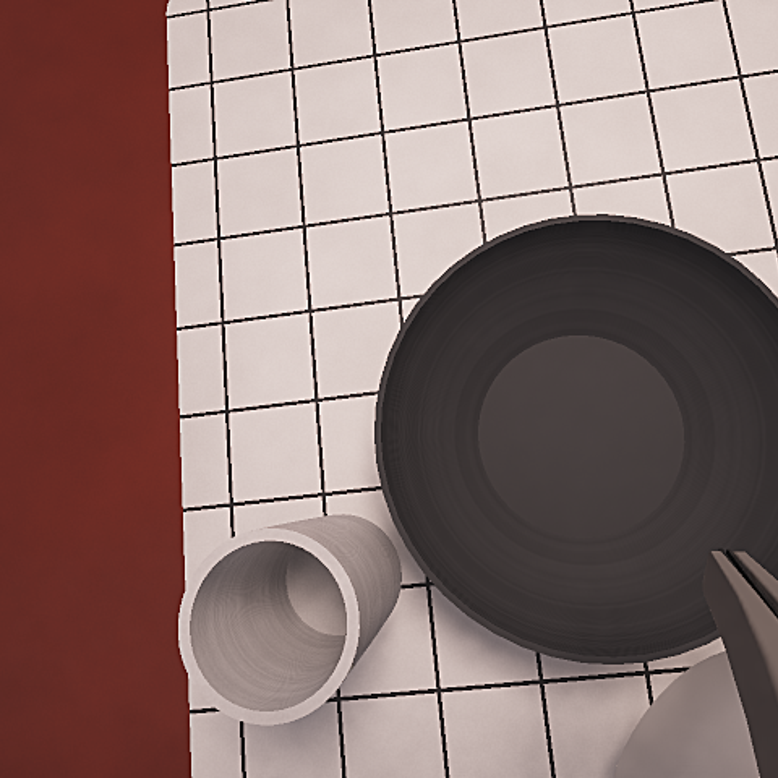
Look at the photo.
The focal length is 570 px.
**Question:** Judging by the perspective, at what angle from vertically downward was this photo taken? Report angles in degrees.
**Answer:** 14°

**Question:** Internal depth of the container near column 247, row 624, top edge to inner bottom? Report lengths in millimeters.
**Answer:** 64 millimeters

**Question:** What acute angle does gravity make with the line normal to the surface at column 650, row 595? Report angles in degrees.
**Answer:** 47°

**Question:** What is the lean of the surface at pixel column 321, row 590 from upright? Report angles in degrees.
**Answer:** 90°

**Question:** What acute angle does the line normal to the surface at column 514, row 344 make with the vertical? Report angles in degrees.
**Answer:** 36°

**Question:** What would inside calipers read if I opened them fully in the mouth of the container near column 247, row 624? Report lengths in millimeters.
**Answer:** 40 millimeters

